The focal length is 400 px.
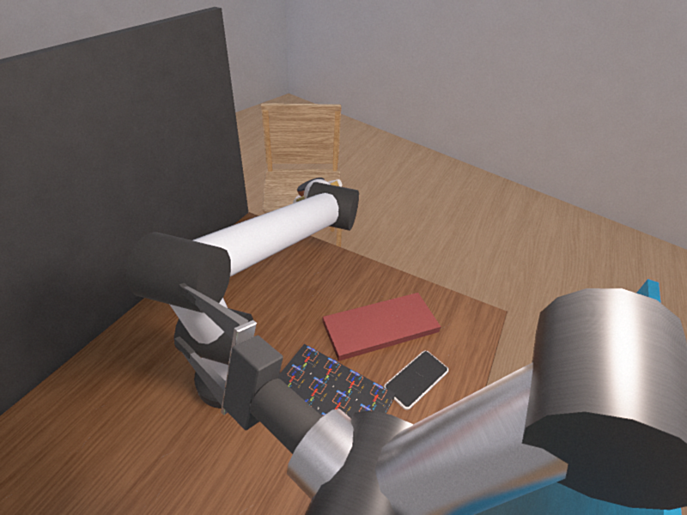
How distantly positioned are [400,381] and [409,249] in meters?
1.818

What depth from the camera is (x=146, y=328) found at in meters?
0.918

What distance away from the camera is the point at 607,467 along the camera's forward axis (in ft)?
0.784

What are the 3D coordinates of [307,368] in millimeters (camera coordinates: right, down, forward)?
(-76, 231, 834)

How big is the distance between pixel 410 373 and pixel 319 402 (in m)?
0.209

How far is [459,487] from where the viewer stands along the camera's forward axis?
27.7 centimetres

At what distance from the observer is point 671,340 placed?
0.823 ft

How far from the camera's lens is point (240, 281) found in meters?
1.039

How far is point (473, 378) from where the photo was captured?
866mm

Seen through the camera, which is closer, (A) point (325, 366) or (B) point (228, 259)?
(B) point (228, 259)

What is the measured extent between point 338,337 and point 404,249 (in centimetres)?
176.9

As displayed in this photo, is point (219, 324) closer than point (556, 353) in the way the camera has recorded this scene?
No

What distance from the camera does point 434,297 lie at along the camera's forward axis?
103.4 centimetres

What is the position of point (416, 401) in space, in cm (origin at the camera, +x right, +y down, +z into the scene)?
(14.7, 29.1, 81.3)

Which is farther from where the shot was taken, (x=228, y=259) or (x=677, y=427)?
(x=228, y=259)

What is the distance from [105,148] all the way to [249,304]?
17.67 inches

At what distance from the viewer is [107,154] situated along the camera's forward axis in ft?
2.552
